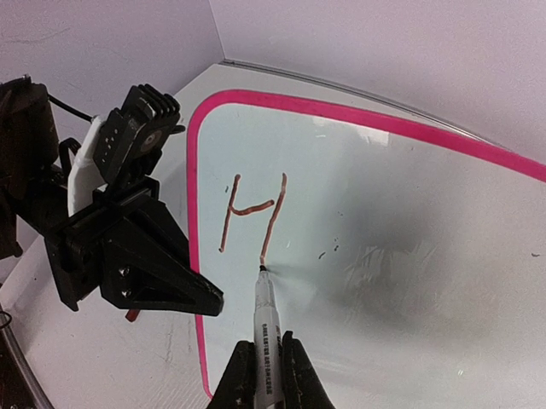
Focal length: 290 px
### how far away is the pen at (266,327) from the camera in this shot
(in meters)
0.096m

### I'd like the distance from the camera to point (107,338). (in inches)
12.7in

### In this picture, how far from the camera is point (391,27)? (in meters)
0.399m

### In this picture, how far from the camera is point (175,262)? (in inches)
6.4in

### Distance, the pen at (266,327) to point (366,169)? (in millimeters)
68mm

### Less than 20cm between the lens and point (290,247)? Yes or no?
yes

